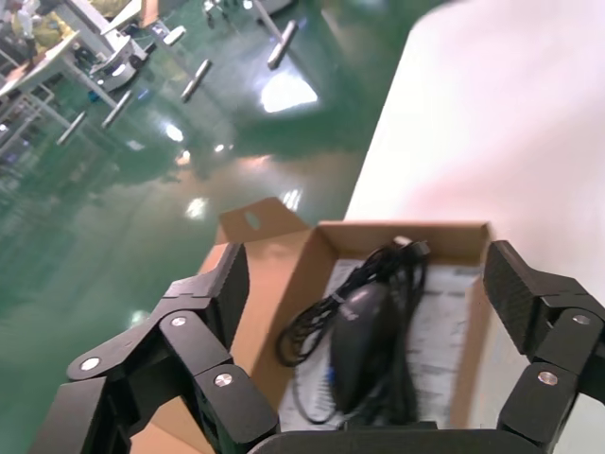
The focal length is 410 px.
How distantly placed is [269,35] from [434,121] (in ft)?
9.874

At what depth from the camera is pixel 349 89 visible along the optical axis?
207.7 centimetres

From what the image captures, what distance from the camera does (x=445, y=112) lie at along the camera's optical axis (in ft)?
1.654

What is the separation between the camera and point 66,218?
315.1 cm

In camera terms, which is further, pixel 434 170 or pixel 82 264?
pixel 82 264

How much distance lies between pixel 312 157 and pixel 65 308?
1545 mm

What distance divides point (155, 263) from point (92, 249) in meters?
0.774

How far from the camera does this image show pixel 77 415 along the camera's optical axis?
0.085 meters

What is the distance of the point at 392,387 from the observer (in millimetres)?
311

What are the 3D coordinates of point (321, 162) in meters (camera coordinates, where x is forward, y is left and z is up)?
(1.842, -0.090, 0.289)

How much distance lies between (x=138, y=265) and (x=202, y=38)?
2878 mm

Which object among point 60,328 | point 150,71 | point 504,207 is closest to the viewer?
point 504,207

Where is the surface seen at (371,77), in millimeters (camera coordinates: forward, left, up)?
(2034, -349, 747)

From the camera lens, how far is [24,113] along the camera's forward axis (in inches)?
183.37

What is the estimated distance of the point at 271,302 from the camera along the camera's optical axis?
15.77 inches

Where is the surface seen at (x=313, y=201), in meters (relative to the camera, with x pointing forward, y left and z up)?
(1.710, -0.049, 0.103)

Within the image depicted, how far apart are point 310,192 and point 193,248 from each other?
60.5 cm

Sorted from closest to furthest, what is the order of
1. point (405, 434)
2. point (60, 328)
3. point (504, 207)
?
point (405, 434), point (504, 207), point (60, 328)

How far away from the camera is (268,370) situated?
0.375 m

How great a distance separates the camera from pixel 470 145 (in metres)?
0.447

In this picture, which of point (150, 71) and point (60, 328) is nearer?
point (60, 328)

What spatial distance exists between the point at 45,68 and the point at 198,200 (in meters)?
2.211

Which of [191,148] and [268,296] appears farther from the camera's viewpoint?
[191,148]
